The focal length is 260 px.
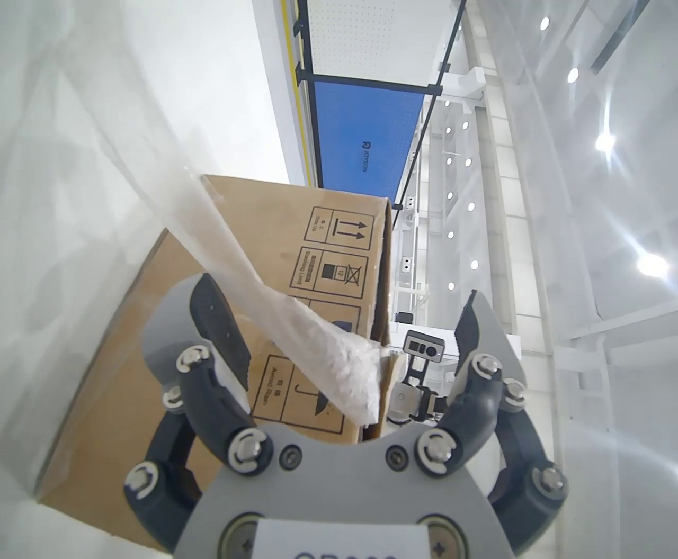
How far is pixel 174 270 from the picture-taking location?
17.4 cm

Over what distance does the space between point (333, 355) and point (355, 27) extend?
7.816 ft

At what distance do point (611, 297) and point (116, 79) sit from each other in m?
5.58

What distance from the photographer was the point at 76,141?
117 millimetres

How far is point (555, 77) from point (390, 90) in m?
5.13

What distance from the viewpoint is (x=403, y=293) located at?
7.00 m

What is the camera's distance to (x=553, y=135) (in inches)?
184.02

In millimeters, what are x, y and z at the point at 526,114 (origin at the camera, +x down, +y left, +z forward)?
(-3619, -3995, 5230)

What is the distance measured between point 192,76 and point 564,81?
697.3 cm

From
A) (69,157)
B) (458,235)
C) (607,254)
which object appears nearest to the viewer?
(69,157)

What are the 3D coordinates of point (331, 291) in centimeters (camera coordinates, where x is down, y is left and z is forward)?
(0.8, 0.7, 16.7)

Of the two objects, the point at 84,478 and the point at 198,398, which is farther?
the point at 84,478

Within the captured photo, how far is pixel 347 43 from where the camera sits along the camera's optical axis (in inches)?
69.64

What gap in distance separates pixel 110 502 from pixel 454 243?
7549 mm

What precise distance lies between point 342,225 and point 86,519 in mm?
222

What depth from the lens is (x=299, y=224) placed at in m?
0.19

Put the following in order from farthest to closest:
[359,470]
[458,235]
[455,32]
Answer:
[458,235], [455,32], [359,470]

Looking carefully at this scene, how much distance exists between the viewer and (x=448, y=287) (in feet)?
22.12

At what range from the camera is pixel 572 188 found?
171.45 inches

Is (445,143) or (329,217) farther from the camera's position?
(445,143)

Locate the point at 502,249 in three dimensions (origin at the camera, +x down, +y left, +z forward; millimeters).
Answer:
(-690, -3629, 5672)

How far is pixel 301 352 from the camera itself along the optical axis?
0.12m

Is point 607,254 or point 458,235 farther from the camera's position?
point 458,235
